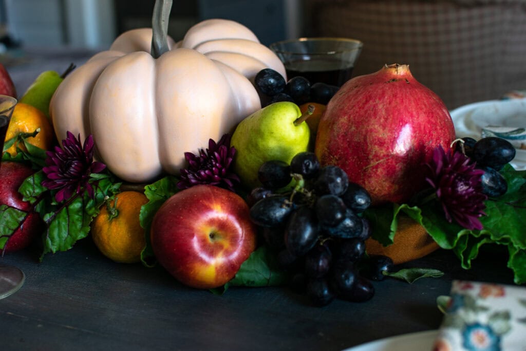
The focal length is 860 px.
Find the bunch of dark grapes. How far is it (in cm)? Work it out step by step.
Position in the image: (316, 227)
Edges: (275, 160), (362, 300)
Span in pixels = √((362 − 275)² + (300 − 160)²) = 165 px
Actual span ≈ 11.4 cm
Depth = focal length × actual span ÷ span in pixels = 860 × 11.4 ÷ 165 = 59.4 cm
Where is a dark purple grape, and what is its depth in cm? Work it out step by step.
Position in the image: (301, 232)
Edges: (297, 256), (305, 205)
Span in pixels = √((305 − 297)² + (256 − 205)²) = 52 px
Actual span ≈ 3.4 cm
Depth = focal length × actual span ÷ span in pixels = 860 × 3.4 ÷ 52 = 56.2 cm
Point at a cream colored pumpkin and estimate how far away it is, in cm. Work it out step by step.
Position in the image: (162, 96)
Edges: (56, 134), (276, 56)
Span in pixels = √((276 − 56)² + (134 − 56)²) = 233 px
Actual span ≈ 18.4 cm
Depth = focal length × actual span ÷ span in pixels = 860 × 18.4 ÷ 233 = 67.9 cm
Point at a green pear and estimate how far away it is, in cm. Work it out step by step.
Position in the image: (268, 139)
Edges: (235, 170), (300, 111)
Span in pixels = √((300 − 235)² + (170 − 111)²) = 88 px
Actual span ≈ 6.6 cm
Depth = focal length × actual span ÷ span in pixels = 860 × 6.6 ÷ 88 = 64.5 cm
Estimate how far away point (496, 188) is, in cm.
62.3
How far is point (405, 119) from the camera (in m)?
0.62
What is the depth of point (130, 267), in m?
0.67
